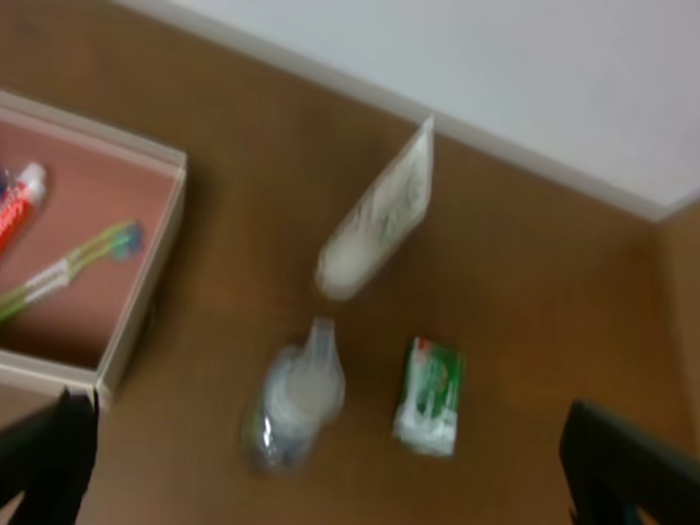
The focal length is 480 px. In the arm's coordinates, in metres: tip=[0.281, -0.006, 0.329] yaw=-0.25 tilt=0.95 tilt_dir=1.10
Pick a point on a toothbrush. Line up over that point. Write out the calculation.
Toothbrush: at (118, 241)
Where the gripper would land: (209, 491)
Gap right in the picture ≈ -0.108 m
Gap up in the picture ≈ 0.208 m
Picture right, in the arm's axes = (cos(yaw), sin(yaw)) = (cos(-0.25), sin(-0.25)) = (0.969, -0.247)
Picture up, in the arm's axes = (-sin(yaw), cos(yaw)) = (0.247, 0.969)
Move = gap right · picture right + gap up · picture up = -0.108 · (0.969, -0.247) + 0.208 · (0.247, 0.969) = (-0.053, 0.228) m
Goal = tip + move = (0.281, -0.006) + (-0.053, 0.228) = (0.228, 0.222) m
Length of the move = √((-0.053)² + 0.228²) = 0.234 m
Lined up before the move (within 0.02 m)? 0.234 ≥ 0.02, so no
